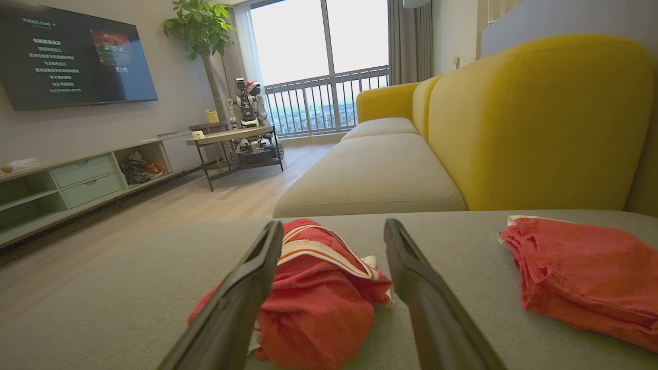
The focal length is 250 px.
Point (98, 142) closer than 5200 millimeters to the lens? yep
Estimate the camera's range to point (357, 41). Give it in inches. 140.9 inches, roughly.
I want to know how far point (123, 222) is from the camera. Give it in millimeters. Point (123, 222) sits about 1807 millimeters away.
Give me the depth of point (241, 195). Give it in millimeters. Looks like 2041 millimeters.
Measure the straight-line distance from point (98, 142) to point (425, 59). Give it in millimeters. approx 3696 millimeters
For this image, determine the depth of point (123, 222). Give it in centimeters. Roughly 180.4 centimeters.
